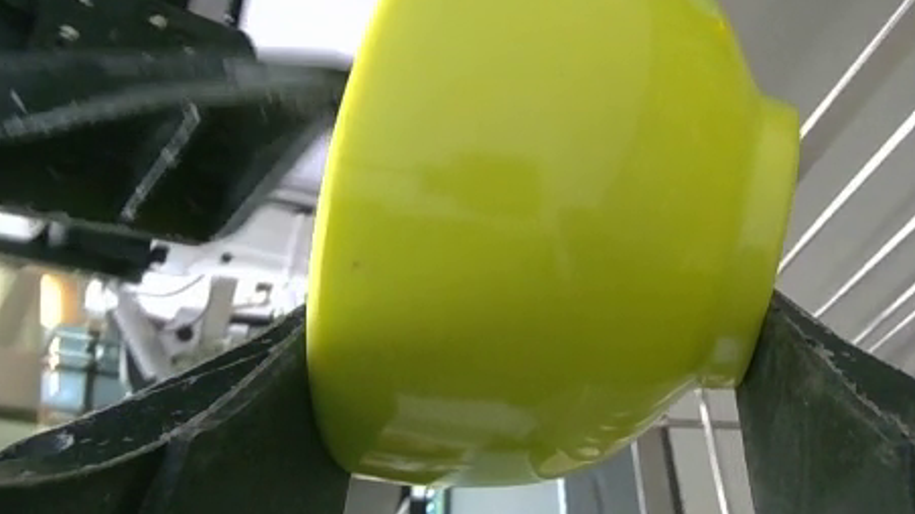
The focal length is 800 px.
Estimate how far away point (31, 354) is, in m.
4.38
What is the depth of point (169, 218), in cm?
19.0
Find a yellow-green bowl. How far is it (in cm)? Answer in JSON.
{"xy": [556, 196], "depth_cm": 10.1}
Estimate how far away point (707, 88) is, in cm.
11.2
